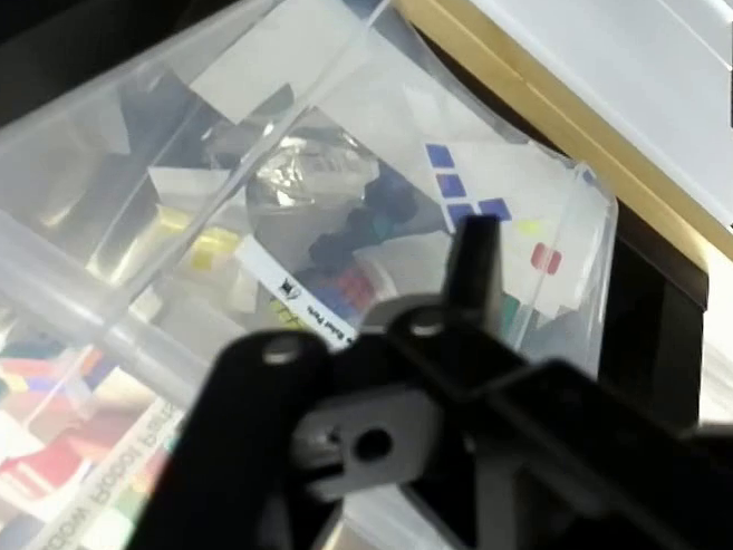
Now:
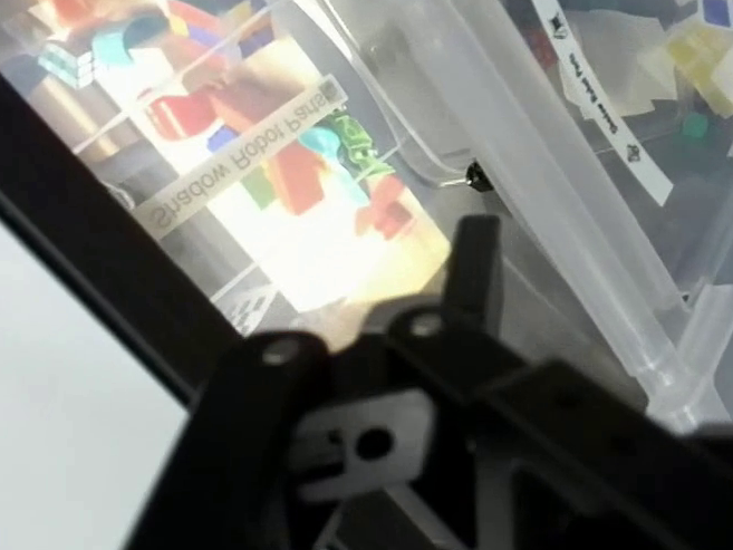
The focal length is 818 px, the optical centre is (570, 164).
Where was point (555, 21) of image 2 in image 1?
[285, 286]
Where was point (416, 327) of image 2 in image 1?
on the gripper
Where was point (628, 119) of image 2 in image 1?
hidden
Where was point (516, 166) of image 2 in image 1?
hidden
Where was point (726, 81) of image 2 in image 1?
hidden
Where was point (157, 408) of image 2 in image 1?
out of view
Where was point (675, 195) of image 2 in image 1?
hidden
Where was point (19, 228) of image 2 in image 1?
out of view
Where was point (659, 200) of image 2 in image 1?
hidden
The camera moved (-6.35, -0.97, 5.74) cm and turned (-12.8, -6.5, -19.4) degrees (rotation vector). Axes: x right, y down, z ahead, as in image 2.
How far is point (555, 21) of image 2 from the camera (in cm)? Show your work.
Same point in image 1: (285, 286)
Lens distortion: small
Without the rotation = (285, 286) rotated by (12.8, 6.5, 19.4) degrees = (390, 21)
Shift in x = 390 - 555 = -165 px
Pixels from centre = 390 - 570 = -180 px
Depth = (focal length × move right - pixels from centre × move ahead) / shift = (818 × (-6.35) - (-180) × 5.74) / (-165) = (-5194.3 - (-1033.2)) / (-165) = -4161.1 / (-165) = 25.2 cm
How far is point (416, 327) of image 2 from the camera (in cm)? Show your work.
Same point in image 1: it moves with the camera, so can't triangulate
Estimated depth ≈ 11.3 cm
